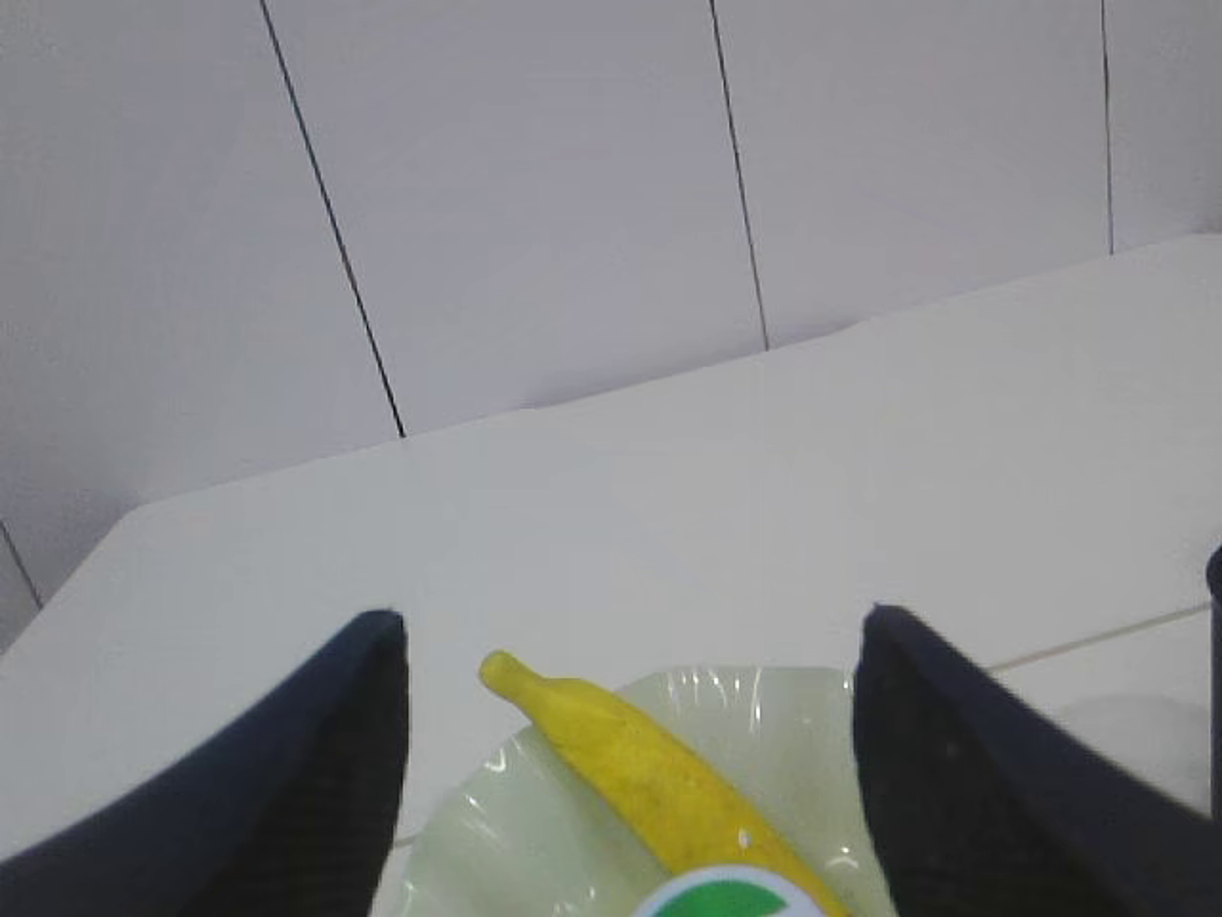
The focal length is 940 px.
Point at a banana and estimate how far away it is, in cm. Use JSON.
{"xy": [690, 816], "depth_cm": 34.2}
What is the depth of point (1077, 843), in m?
0.07
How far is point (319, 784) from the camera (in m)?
0.09
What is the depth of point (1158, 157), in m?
0.98
